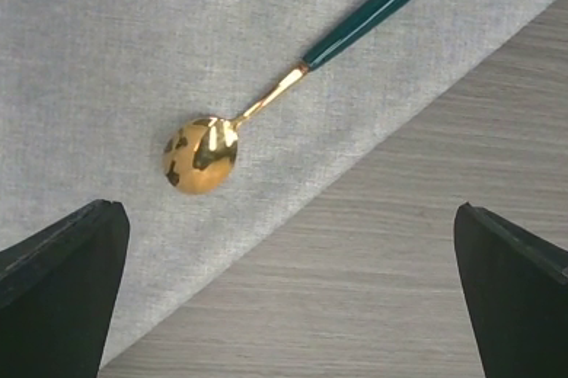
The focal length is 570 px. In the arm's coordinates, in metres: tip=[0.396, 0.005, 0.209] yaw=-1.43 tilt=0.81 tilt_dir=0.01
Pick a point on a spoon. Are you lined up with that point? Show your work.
Spoon: at (200, 157)
Spot straight below the gripper: (246, 150)
Offset right in the image ~ -0.026 m
Offset up in the image ~ -0.001 m
Image right, in the arm's axes = (cos(yaw), sin(yaw)) = (cos(-1.43), sin(-1.43)) = (0.140, -0.990)
Image up, in the arm's axes = (-sin(yaw), cos(yaw)) = (0.990, 0.140)
Move = offset right * image right + offset up * image up = -0.026 * (0.140, -0.990) + (-0.001) * (0.990, 0.140) = (-0.005, 0.026) m
Goal = tip + move = (0.396, 0.005) + (-0.005, 0.026) = (0.391, 0.031) m
Length of the move = sqrt((-0.005)**2 + 0.026**2) = 0.026 m
Lined up (within 0.02 m)? 0.026 >= 0.02, so no
